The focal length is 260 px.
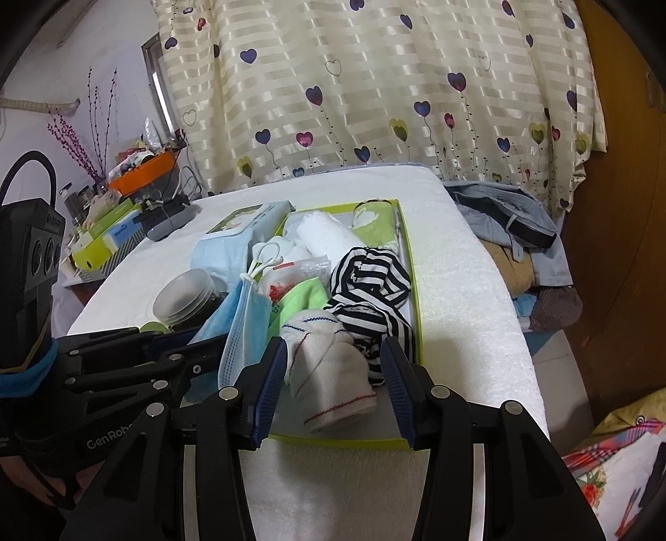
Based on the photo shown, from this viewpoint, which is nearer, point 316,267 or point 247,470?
point 247,470

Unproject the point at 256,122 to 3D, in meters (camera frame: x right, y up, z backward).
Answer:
(-0.218, 0.455, -0.624)

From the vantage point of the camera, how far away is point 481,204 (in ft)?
1.769

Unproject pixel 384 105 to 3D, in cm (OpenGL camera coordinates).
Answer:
(15.0, 49.0, -59.0)

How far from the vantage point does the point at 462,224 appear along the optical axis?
11.78 inches

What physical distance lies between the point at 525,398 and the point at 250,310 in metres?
0.198

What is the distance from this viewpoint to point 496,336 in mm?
172

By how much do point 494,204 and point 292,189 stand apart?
473mm

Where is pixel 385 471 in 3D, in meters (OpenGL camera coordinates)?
(0.033, -0.117, -0.121)

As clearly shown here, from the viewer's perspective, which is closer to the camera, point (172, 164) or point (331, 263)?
point (331, 263)

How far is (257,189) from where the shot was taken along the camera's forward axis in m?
0.585

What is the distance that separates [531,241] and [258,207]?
556 mm

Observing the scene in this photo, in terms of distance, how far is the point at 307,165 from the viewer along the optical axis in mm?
729

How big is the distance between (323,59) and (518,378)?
0.743 m

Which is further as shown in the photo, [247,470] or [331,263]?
[331,263]

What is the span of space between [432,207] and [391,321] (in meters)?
0.249

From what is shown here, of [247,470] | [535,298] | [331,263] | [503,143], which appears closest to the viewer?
[247,470]

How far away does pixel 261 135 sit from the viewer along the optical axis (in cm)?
64.8

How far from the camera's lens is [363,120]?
606 millimetres

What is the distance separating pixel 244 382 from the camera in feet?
0.279

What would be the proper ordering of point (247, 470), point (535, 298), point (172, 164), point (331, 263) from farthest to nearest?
point (172, 164)
point (535, 298)
point (331, 263)
point (247, 470)

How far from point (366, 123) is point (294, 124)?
0.689 feet

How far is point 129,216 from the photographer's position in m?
0.575
